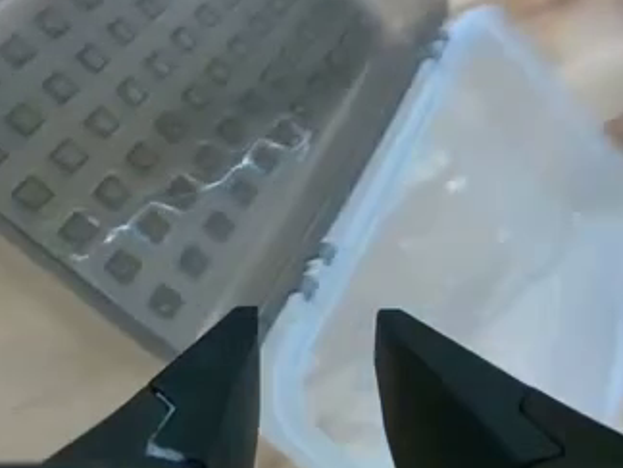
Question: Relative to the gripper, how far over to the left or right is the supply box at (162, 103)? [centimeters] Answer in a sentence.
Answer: The off-center distance of the supply box at (162, 103) from the gripper centerline is 5 cm left.

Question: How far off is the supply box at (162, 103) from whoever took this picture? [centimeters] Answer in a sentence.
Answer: In camera coordinates, the supply box at (162, 103) has a depth of 23 cm.

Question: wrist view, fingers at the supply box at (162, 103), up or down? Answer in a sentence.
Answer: To aim directly at the supply box at (162, 103), the end effector must shift, in its own camera frame, up.

